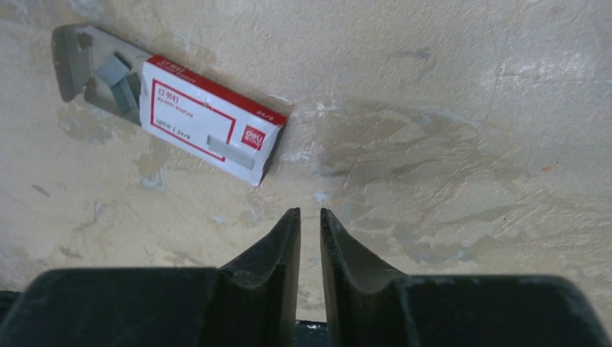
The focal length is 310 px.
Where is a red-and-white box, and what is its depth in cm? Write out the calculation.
Pixel: (196, 113)
Edges: (141, 88), (271, 151)
Apparent span = √((271 − 141)² + (151 − 88)²) = 144 px
True span ≈ 6.7 cm
Distance from the camera = focal length × true span ÷ apparent span = 310 × 6.7 ÷ 144 = 14.4 cm
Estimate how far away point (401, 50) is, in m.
0.121
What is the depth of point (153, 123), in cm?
15.8
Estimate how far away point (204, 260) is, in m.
0.237
